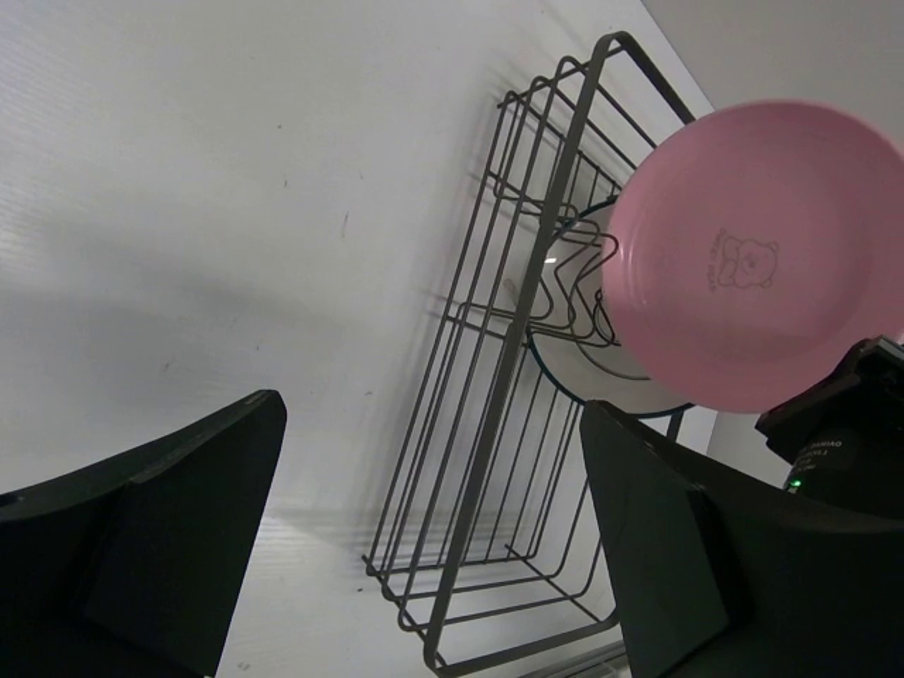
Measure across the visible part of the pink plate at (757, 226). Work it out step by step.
Real size ≈ 19.3 cm
Opposite edges: (753, 103), (753, 411)
Apparent size = 411 − 103 = 308 px
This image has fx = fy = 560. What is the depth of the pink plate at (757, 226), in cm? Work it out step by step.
Distance from the camera = focal length × real size ÷ apparent size = 560 × 19.3 ÷ 308 = 35.1 cm
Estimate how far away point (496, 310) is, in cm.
45.6
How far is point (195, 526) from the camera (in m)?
0.101
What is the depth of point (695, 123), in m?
0.370
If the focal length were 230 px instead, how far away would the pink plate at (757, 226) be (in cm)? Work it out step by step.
Distance from the camera = focal length × real size ÷ apparent size = 230 × 19.3 ÷ 308 = 14.4 cm
